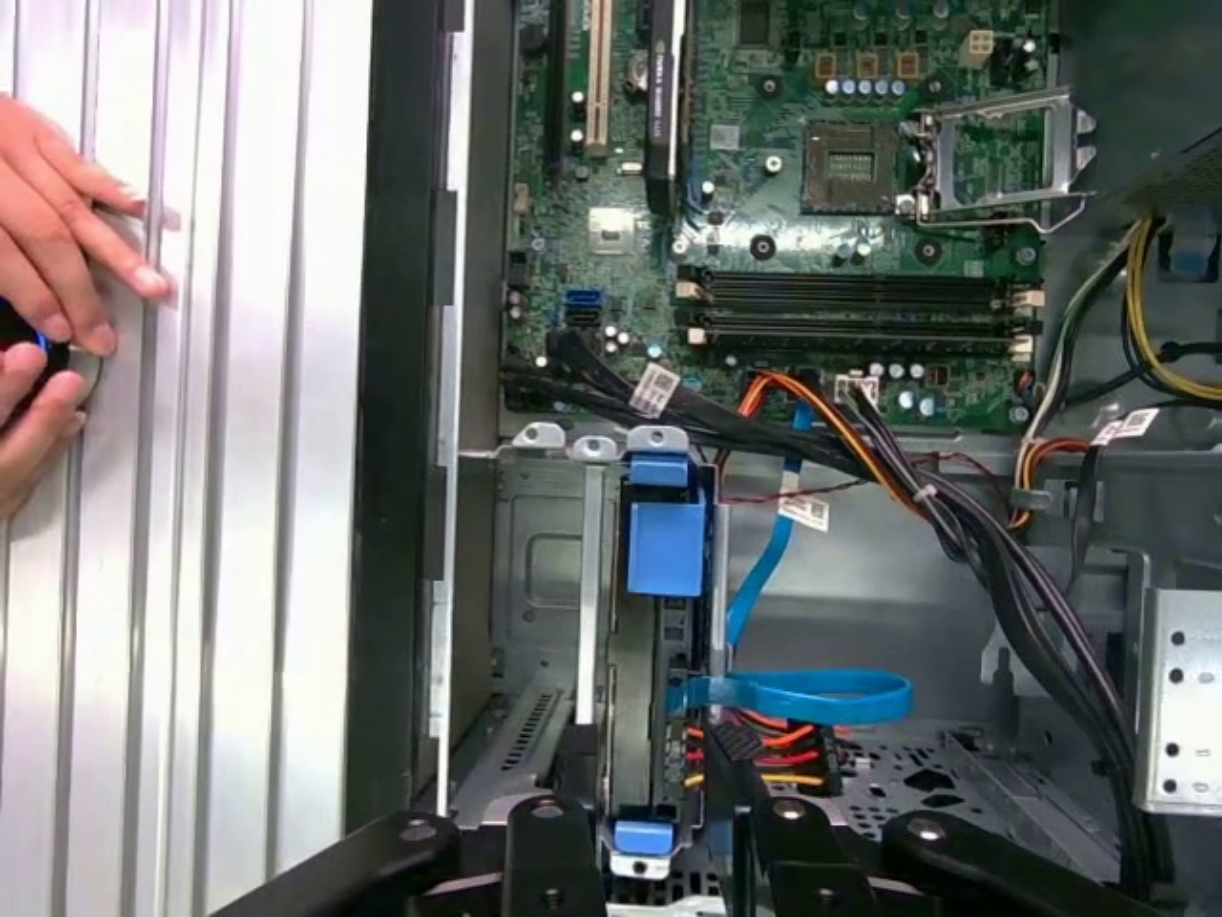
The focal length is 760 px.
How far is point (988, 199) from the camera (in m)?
0.33
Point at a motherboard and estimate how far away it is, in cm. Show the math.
Pixel: (718, 195)
Opposite edges: (511, 188), (1028, 216)
Size in pixels = sqrt((1028 - 511)**2 + (216 - 188)**2) = 518 px
Real size ~ 23.7 cm
Depth = focal length * real size / size in pixels = 760 * 23.7 / 518 = 34.8 cm
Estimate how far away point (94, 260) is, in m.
0.40
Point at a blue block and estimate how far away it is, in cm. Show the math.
Pixel: (638, 839)
Opposite edges: (615, 837), (673, 837)
Size in pixels = 673 - 615 = 58 px
Real size ~ 1.7 cm
Depth = focal length * real size / size in pixels = 760 * 1.7 / 58 = 22.3 cm
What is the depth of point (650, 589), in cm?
21.9
